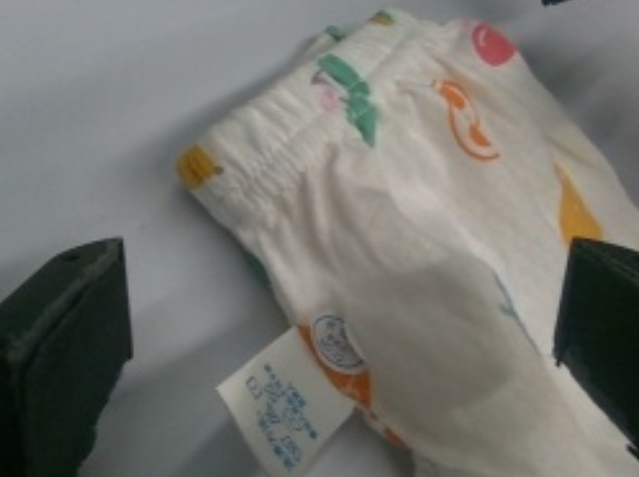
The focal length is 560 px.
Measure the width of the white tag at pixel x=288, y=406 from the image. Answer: 2.1cm
